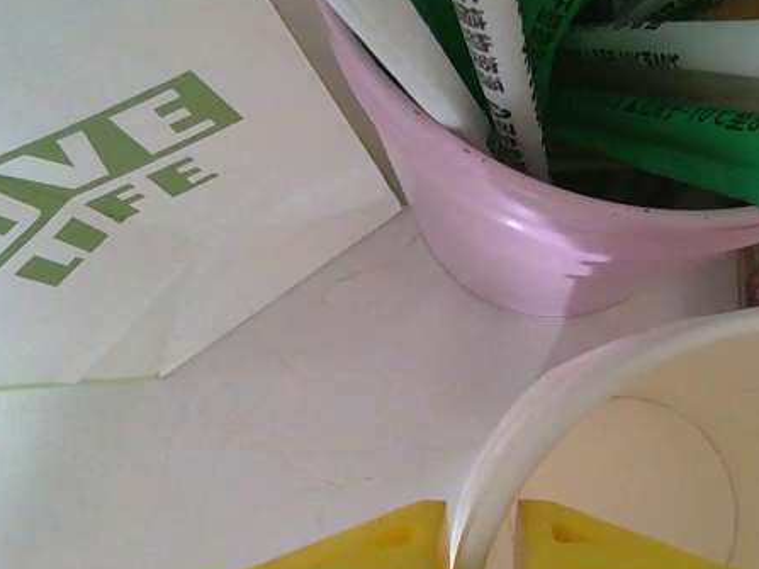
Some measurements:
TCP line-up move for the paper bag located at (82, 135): 6.6 cm to the left, 4.7 cm up.
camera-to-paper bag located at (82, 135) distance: 10.9 cm.
